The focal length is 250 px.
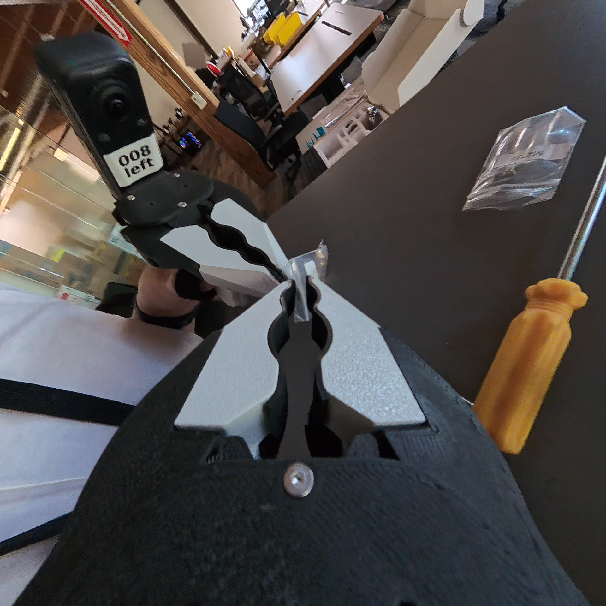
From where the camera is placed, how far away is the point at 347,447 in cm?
7.4

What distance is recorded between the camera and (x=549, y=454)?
90 millimetres

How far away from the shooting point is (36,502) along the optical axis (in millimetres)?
138

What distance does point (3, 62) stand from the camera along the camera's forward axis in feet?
13.75

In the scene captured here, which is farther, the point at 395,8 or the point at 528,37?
the point at 395,8

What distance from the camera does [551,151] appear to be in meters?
0.13

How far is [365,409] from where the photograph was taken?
0.07 metres

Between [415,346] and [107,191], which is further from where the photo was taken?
[107,191]

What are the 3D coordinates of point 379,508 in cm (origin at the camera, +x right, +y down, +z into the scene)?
(1.4, 3.7, 4.6)

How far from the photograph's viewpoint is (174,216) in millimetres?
184

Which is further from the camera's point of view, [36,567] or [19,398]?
[19,398]

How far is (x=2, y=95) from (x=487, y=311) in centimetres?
807.8

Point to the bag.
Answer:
(304,296)

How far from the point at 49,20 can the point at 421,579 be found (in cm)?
709.7

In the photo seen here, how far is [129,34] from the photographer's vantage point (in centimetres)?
214.5

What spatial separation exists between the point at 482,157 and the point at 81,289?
2.86 meters

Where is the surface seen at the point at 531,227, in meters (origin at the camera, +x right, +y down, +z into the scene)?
(0.112, -0.037, 0.125)

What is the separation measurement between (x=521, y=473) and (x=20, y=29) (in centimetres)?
733.5
